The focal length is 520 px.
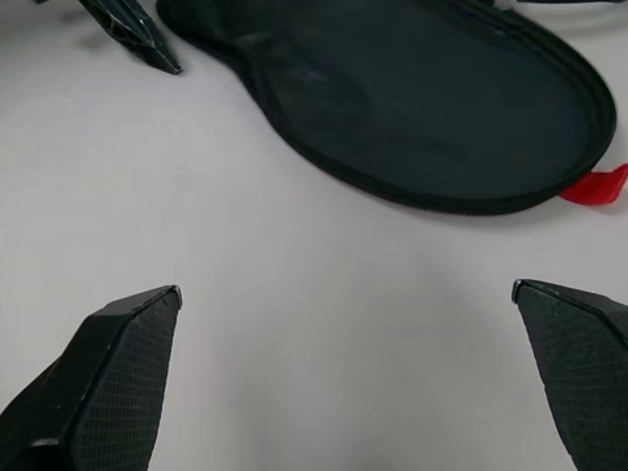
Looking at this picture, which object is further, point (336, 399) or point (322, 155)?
point (322, 155)

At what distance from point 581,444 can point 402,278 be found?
0.412 ft

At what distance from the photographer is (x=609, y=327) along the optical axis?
0.08 metres

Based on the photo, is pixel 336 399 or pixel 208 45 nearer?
pixel 336 399

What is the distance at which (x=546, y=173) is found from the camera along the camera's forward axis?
0.799 ft

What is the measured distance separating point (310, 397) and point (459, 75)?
19.9cm

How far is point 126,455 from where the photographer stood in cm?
7.2

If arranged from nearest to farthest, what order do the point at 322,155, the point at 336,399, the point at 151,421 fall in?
the point at 151,421 → the point at 336,399 → the point at 322,155

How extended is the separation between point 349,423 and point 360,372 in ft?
0.06

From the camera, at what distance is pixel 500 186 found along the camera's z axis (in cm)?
23.8

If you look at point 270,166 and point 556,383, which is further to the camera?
point 270,166

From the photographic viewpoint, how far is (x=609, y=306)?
8.2 centimetres

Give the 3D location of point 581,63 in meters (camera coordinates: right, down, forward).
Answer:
(0.147, -0.094, 0.291)

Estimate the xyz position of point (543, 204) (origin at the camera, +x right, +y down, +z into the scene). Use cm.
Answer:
(10.2, -1.4, 23.4)

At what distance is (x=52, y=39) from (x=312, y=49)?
15.0 centimetres

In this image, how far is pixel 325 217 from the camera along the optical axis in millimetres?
225

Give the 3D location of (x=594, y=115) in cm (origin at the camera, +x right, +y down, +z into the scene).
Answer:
(14.3, -6.1, 26.9)

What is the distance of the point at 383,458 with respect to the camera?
163mm

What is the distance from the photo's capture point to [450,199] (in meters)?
0.23

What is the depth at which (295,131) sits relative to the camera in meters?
0.26

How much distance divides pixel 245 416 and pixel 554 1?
316mm

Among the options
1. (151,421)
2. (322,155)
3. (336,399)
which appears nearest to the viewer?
(151,421)

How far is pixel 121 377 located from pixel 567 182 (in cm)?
21.9
